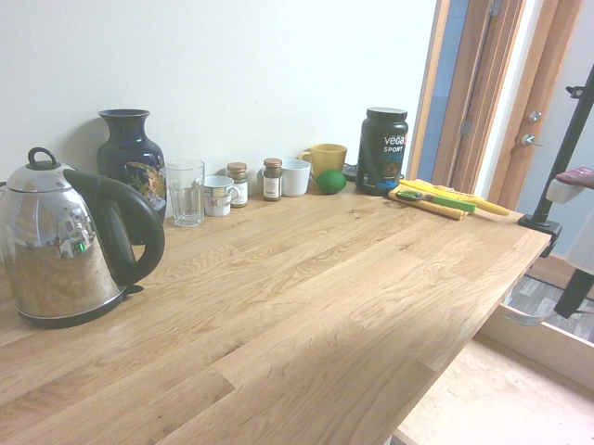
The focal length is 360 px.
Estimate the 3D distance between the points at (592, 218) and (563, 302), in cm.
15.8
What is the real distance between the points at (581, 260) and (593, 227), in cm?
3.4
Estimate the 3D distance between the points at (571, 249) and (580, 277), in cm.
9.9
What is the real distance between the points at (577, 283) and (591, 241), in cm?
11.4
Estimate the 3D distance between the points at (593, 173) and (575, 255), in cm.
11.2
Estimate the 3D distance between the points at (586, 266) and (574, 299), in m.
0.12
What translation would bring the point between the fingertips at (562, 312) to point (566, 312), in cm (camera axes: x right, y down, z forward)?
-0.3, -0.3, -1.0
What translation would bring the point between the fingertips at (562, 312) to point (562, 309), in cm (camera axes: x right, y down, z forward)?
-0.6, -0.7, -0.8
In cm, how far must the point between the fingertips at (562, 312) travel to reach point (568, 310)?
1.5
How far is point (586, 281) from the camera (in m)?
0.43
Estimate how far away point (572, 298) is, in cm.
44.8
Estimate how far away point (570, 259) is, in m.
0.37
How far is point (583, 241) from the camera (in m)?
0.36
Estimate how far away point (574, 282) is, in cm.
43.9
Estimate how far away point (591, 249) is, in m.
0.35
